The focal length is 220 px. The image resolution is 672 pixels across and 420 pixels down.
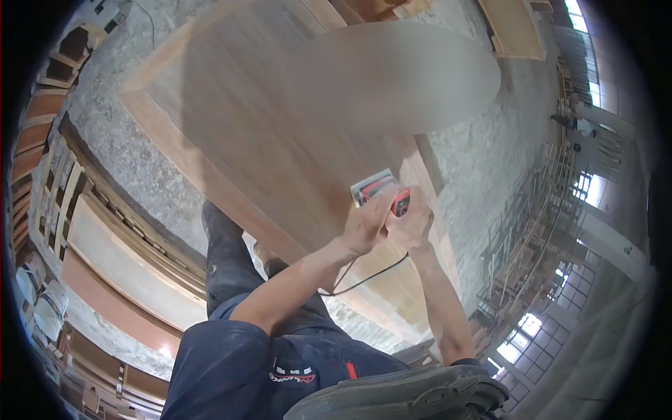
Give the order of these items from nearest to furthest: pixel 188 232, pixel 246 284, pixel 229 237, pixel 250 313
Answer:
pixel 250 313
pixel 246 284
pixel 229 237
pixel 188 232

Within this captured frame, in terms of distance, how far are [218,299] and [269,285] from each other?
0.210 metres

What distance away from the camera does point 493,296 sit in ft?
13.633

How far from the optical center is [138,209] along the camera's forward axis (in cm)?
80.8

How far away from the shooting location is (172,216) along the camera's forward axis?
90.8 centimetres

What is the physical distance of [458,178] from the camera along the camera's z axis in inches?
69.41

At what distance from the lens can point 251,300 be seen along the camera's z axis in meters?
0.298

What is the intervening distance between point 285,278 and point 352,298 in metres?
0.367

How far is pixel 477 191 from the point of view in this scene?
2.002 m

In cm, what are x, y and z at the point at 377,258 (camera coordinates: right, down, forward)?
(13.3, 13.1, 64.4)

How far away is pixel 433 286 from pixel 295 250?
1.017 feet

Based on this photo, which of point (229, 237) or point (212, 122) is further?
point (229, 237)

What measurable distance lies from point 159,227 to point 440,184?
6.759 ft

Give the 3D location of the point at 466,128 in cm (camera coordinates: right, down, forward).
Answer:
(120.2, -79.1, 157.4)

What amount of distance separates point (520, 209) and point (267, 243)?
14.569 ft

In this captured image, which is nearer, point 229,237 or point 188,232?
point 229,237

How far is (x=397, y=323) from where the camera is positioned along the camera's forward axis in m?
0.887

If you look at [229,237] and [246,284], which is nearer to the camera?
[246,284]

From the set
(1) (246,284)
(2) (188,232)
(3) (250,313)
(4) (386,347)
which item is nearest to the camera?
(3) (250,313)

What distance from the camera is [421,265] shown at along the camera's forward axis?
1.280 feet

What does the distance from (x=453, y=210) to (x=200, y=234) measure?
213.0 cm

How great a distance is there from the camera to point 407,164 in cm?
54.7

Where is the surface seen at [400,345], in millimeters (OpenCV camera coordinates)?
(976, 1929, 2672)
